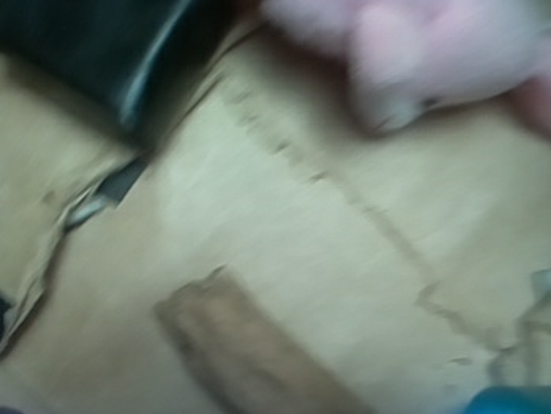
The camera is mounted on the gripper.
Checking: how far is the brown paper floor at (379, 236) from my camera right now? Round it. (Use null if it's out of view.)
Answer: around 14 centimeters
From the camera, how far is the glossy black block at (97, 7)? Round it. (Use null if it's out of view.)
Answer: around 11 centimeters
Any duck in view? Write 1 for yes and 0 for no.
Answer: 0
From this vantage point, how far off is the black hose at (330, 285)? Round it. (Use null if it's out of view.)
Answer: null
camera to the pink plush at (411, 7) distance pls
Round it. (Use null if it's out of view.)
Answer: around 10 centimeters
